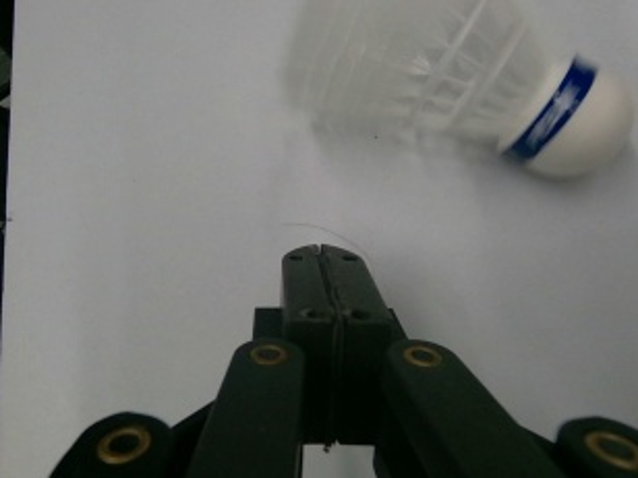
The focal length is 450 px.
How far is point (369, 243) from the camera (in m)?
0.125
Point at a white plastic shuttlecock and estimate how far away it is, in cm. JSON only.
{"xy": [415, 67], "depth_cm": 13.8}
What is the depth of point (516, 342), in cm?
10.9
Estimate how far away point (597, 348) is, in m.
0.104
